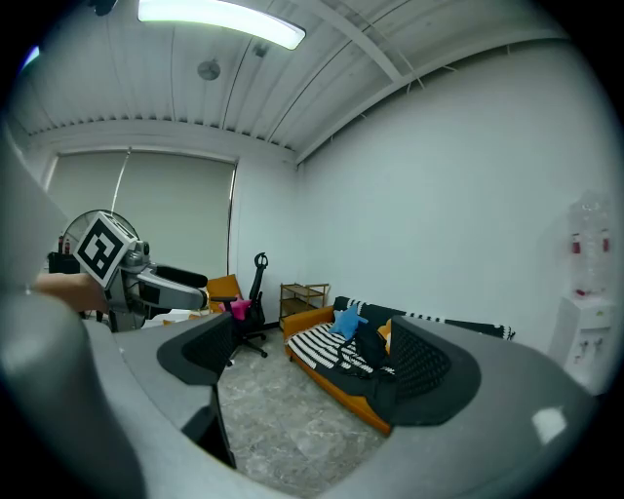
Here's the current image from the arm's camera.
What distance separates pixel 306,273 from the camera?
(A) 2.11 metres (B) 4.62 metres
(A) 2.11 metres
What distance separates pixel 305,326 from the camera?
(A) 0.41 metres (B) 0.73 metres (C) 1.30 metres
(C) 1.30 metres
What distance separates pixel 320,129 from the camera?
(A) 1.66 metres (B) 0.87 metres
(A) 1.66 metres
What distance separates pixel 328,143 from the camera?
(A) 1.18 metres (B) 0.76 metres (C) 0.49 metres (D) 1.84 metres
(D) 1.84 metres
What distance separates pixel 340,139 from the camera?
(A) 1.64 metres (B) 0.84 metres (C) 3.20 metres (D) 6.22 metres
(A) 1.64 metres
What distance separates pixel 307,244 from the camera?
(A) 1.13 metres (B) 2.13 metres
(B) 2.13 metres
